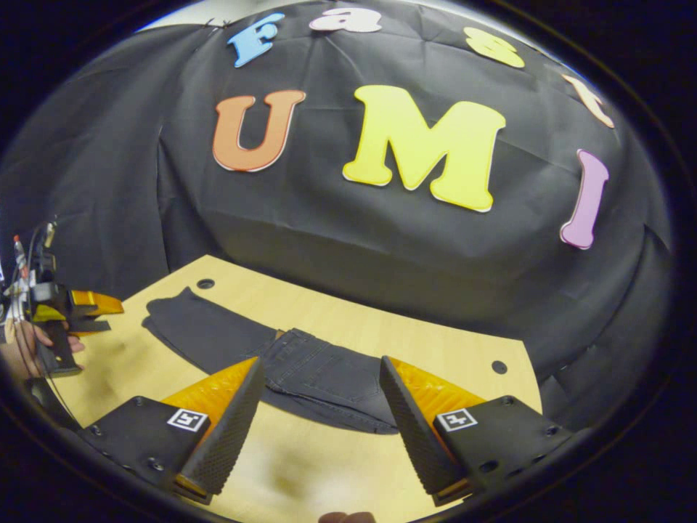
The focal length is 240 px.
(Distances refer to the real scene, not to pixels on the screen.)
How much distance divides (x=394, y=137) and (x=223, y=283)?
0.66m

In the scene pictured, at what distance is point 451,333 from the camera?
59.6 centimetres

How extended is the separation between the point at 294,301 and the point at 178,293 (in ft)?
1.14

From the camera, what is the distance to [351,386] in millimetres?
364

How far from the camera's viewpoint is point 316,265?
661mm

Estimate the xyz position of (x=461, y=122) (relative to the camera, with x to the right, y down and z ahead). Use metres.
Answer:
(0.278, -0.371, 0.411)

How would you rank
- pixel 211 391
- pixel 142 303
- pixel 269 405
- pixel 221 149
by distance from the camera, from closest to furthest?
pixel 211 391, pixel 269 405, pixel 142 303, pixel 221 149

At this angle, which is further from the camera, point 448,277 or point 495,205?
point 448,277

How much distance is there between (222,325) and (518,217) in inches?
29.74

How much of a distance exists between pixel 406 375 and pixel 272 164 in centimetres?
65.3

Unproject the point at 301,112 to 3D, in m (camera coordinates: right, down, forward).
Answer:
(-0.115, -0.466, 0.510)

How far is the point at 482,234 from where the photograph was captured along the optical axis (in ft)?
1.62

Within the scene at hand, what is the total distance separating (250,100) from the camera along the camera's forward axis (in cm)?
50.1

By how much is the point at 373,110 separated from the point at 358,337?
2.093ft

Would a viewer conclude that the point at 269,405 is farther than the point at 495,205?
No

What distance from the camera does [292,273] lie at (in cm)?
69.7

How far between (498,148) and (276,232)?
65.0 centimetres

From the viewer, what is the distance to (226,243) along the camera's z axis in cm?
69.8

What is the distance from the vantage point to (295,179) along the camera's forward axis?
58.4 cm

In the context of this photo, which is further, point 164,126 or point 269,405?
point 164,126

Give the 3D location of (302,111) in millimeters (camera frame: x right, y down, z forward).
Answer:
(-112, -470, 508)

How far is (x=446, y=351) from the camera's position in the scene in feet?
1.71

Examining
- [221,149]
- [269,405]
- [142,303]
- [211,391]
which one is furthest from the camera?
[221,149]
